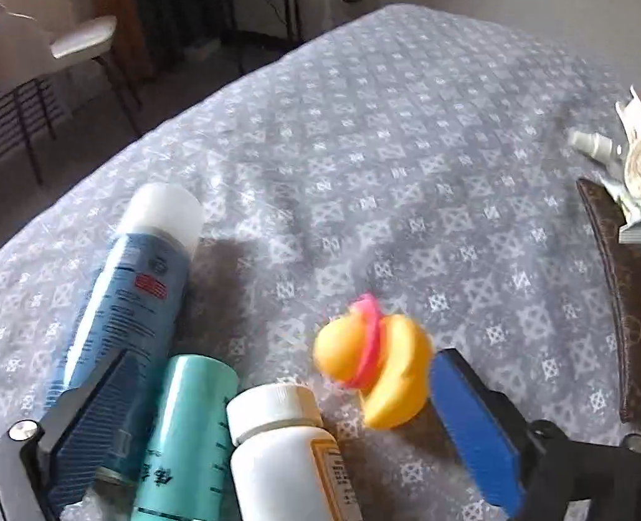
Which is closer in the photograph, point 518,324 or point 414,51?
point 518,324

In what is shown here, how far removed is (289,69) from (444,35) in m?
0.204

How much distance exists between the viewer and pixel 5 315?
188 millimetres

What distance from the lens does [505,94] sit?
28.7cm

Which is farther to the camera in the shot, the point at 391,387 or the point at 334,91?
the point at 334,91

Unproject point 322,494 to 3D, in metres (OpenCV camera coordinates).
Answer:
(0.002, 0.068, 0.096)

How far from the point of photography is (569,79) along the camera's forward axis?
12.24 inches

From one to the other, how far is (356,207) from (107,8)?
4.553 ft

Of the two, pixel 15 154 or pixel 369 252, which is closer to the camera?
pixel 369 252

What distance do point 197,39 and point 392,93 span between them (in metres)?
1.499

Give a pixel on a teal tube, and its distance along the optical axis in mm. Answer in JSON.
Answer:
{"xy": [177, 490], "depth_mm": 104}

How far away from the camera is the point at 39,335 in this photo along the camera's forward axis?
6.99 inches

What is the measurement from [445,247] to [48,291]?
0.238 meters

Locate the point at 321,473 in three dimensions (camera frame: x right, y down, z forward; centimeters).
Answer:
(0.2, 6.3, 10.1)

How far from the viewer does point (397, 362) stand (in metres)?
0.120

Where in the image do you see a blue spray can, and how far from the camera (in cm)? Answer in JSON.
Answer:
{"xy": [136, 302], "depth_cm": 14.1}

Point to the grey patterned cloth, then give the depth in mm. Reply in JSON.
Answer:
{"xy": [379, 154], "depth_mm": 241}

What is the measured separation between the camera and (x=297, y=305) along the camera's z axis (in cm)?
17.5

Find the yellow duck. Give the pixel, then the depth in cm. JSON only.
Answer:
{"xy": [376, 364], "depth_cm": 12.4}

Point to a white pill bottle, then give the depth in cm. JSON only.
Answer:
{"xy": [295, 483], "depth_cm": 9.7}

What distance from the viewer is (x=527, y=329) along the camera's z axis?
16.0cm

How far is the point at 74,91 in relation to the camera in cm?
119.1
